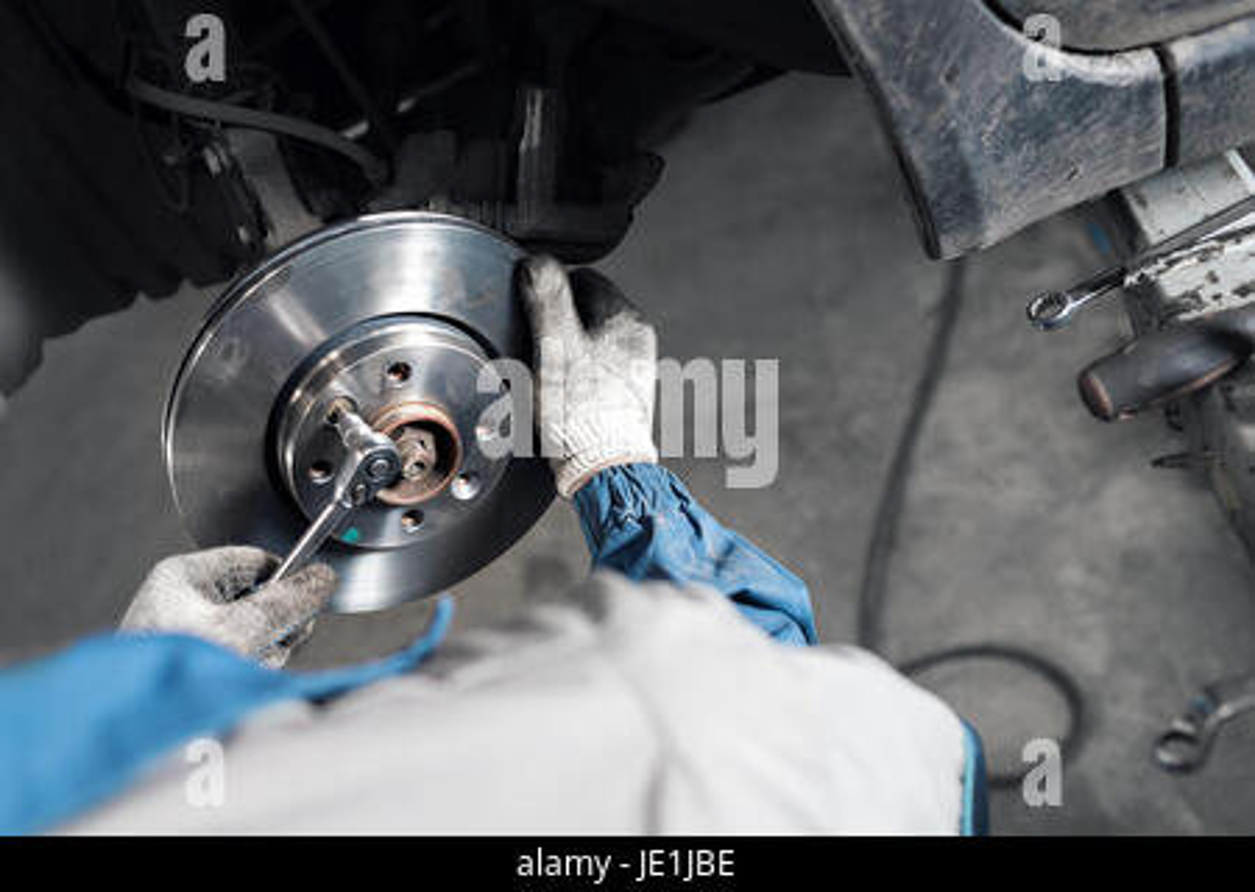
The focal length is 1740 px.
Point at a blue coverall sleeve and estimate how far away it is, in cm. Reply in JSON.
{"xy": [687, 547], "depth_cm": 117.0}
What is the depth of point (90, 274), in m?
1.614
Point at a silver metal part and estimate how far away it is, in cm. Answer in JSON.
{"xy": [394, 377], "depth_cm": 127.2}
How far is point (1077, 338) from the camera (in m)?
1.767
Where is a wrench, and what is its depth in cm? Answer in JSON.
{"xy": [350, 483], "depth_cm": 121.2}
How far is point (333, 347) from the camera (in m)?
1.264
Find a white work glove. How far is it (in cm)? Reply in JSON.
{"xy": [589, 372], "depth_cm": 128.4}
